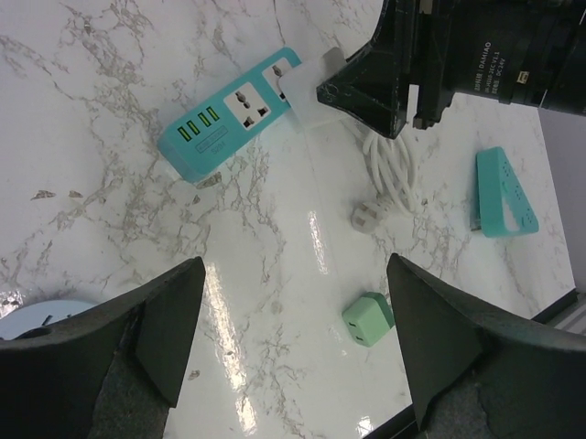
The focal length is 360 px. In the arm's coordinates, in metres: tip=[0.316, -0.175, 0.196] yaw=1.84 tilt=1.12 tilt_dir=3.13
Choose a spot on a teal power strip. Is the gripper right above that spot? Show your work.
Teal power strip: at (198, 142)
Spot straight below the gripper: (190, 274)
Gap right in the image ≈ -0.006 m, ignoring height (the point only appears right of the landing spot because of the viewpoint)
Gap up in the image ≈ 0.105 m
Image right, in the arm's axes = (cos(yaw), sin(yaw)) = (cos(1.84), sin(1.84)) = (-0.266, 0.964)
Image up, in the arm's axes = (-sin(yaw), cos(yaw)) = (-0.964, -0.266)
Move = gap right * image right + gap up * image up = -0.006 * (-0.266, 0.964) + 0.105 * (-0.964, -0.266) = (-0.100, -0.034) m
New position = tip + move = (0.316, -0.175) + (-0.100, -0.034) = (0.216, -0.209) m
Distance to move = sqrt((-0.100)^2 + (-0.034)^2) = 0.106 m
Lined up (within 0.02 m)? 0.106 >= 0.02, so no
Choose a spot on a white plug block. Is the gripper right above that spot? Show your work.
White plug block: at (299, 82)
Spot straight below the gripper: (190, 274)
Gap right in the image ≈ 0.069 m
Gap up in the image ≈ 0.161 m
Image right, in the arm's axes = (cos(yaw), sin(yaw)) = (cos(1.84), sin(1.84)) = (-0.266, 0.964)
Image up, in the arm's axes = (-sin(yaw), cos(yaw)) = (-0.964, -0.266)
Move = gap right * image right + gap up * image up = 0.069 * (-0.266, 0.964) + 0.161 * (-0.964, -0.266) = (-0.174, 0.024) m
New position = tip + move = (0.316, -0.175) + (-0.174, 0.024) = (0.142, -0.151) m
Distance to move = sqrt((-0.174)^2 + 0.024^2) = 0.176 m
Lined up (within 0.02 m)? 0.176 >= 0.02, so no
